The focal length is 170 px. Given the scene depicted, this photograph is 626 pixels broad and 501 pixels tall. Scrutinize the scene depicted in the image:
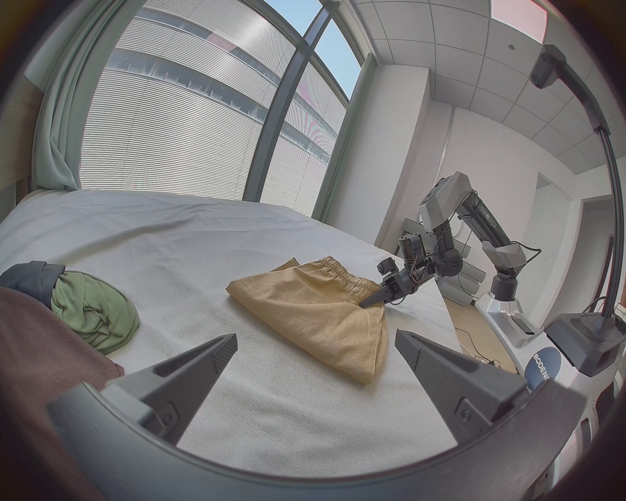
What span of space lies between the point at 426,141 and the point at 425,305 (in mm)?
2853

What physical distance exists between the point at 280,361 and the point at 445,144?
3.284m

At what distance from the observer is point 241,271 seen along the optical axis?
0.344m

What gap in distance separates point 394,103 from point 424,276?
250.0 centimetres

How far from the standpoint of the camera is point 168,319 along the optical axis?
17.3 centimetres

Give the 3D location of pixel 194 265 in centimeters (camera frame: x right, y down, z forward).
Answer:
(-23.8, 3.0, 29.8)

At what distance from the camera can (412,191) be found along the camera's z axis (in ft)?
7.640

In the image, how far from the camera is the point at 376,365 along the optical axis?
0.213 metres

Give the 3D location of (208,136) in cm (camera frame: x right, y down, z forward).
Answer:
(-71.4, -78.3, 90.6)

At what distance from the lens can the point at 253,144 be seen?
1251 mm

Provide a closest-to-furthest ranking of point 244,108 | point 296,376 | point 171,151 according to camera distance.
point 296,376, point 171,151, point 244,108

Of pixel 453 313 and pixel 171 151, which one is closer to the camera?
pixel 171 151

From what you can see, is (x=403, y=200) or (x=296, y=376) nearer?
(x=296, y=376)

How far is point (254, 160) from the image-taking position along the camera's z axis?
1.329 meters

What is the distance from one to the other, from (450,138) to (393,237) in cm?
191.6

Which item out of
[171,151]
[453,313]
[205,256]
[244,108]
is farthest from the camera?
[453,313]

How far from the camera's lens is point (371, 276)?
555mm

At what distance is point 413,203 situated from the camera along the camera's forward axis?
2347mm

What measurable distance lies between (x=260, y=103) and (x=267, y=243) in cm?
134.0

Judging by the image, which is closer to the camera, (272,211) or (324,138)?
(272,211)

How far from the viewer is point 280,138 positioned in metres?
1.350

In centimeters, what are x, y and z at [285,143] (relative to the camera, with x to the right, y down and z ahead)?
(-26.1, -100.7, 141.7)

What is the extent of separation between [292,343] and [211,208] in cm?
77.0
